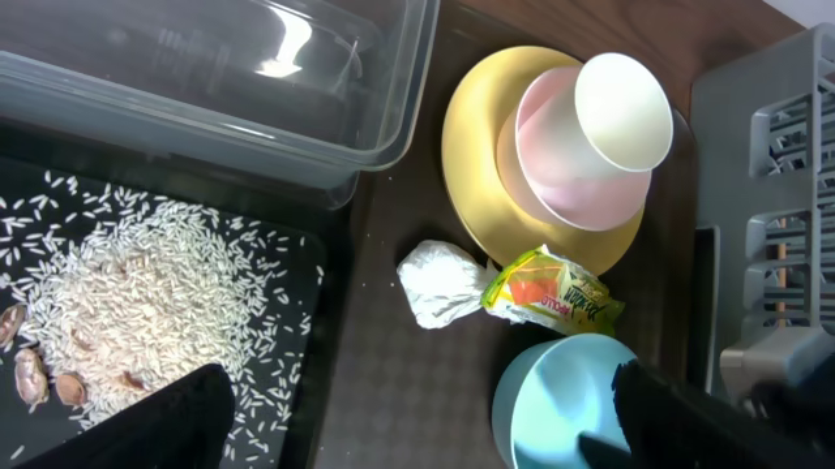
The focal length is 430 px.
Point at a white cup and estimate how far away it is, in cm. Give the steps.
Position in the image: (595, 134)
Edge pixels: (520, 129), (668, 105)
Size in the image = √((668 - 520)² + (129 - 105)²) = 150 px
Actual size ≈ 9.3 cm
Depth = focal length × actual size / size in the image = 430 × 9.3 / 150 = 26.7 cm
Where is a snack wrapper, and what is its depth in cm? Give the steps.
Position in the image: (543, 292)
Edge pixels: (545, 325), (564, 259)
Size in the image = √((564 - 545)² + (325 - 259)²) = 69 px
Actual size ≈ 4.8 cm
Depth = focal length × actual size / size in the image = 430 × 4.8 / 69 = 29.9 cm
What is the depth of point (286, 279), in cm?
26.2
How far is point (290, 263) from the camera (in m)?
0.264
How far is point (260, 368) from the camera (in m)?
0.249
